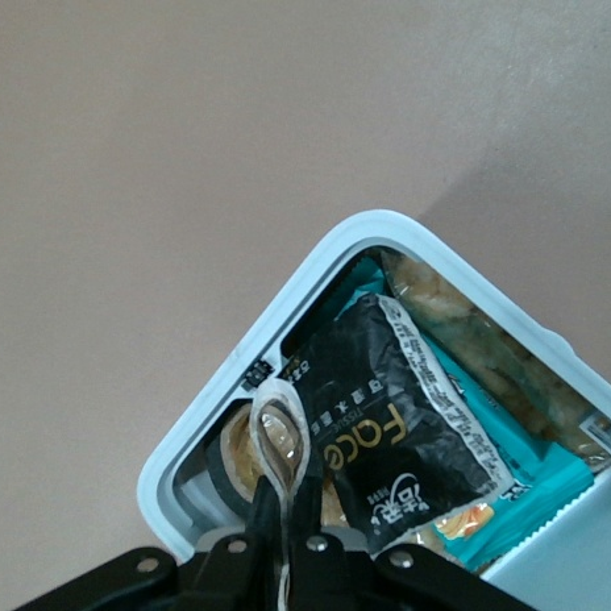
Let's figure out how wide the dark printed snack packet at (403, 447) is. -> 49 mm
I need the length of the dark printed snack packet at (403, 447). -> 70 mm
